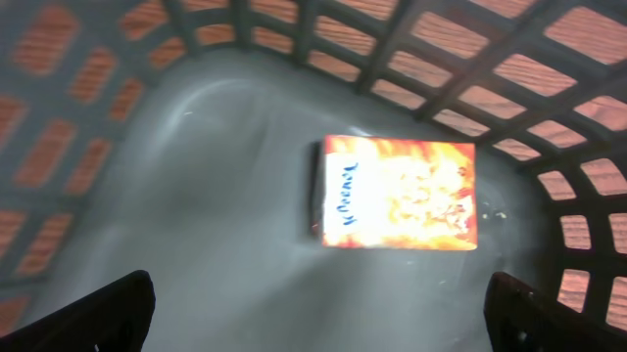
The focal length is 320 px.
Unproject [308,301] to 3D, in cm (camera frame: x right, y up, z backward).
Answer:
(-0.4, -6.9, -17.6)

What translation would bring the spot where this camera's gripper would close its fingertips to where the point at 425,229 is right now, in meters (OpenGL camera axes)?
(0.052, 0.009, -0.052)

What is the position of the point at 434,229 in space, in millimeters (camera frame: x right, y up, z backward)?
(56, -24, -147)

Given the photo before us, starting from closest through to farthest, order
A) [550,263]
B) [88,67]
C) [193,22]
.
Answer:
[88,67] → [193,22] → [550,263]

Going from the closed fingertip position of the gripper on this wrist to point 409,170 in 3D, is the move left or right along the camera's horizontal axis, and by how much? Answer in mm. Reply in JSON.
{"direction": "right", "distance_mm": 46}

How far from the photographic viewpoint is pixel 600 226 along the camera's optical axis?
0.482ft

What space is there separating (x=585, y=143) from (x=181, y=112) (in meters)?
0.195

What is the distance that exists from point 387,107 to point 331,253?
0.288 ft

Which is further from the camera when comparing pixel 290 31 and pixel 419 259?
pixel 419 259

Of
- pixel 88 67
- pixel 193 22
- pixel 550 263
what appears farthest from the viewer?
pixel 550 263

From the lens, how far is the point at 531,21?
0.099m

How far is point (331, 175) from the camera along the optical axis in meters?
0.148

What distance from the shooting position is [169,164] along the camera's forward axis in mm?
172

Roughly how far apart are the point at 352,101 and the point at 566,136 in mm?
102

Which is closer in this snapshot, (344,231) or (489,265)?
(344,231)

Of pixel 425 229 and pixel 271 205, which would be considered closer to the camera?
pixel 425 229

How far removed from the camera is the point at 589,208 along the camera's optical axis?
0.149 meters

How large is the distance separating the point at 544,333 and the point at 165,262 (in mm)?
162

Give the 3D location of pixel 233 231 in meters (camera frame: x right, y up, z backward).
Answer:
(-0.044, -0.030, -0.174)

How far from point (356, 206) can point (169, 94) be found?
114mm

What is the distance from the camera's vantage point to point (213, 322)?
168 mm

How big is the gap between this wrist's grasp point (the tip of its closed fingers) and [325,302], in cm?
8.9

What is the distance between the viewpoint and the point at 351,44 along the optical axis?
0.462 feet

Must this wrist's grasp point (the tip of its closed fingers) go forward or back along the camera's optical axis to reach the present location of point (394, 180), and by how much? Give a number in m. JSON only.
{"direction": "forward", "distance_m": 0.054}

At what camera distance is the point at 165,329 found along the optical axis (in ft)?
0.539

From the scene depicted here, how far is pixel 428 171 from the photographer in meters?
0.151

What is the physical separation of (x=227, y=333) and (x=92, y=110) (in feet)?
0.415
